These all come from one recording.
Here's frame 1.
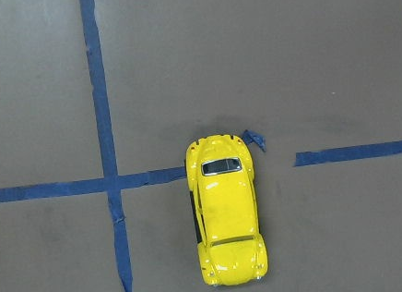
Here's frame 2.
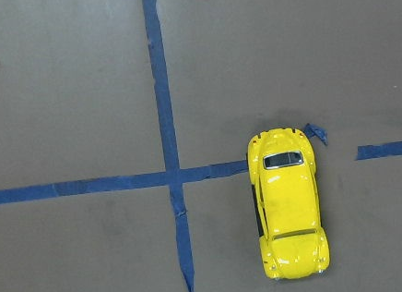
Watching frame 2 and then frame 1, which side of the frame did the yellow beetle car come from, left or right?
Right
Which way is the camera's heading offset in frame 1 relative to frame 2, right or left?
Right
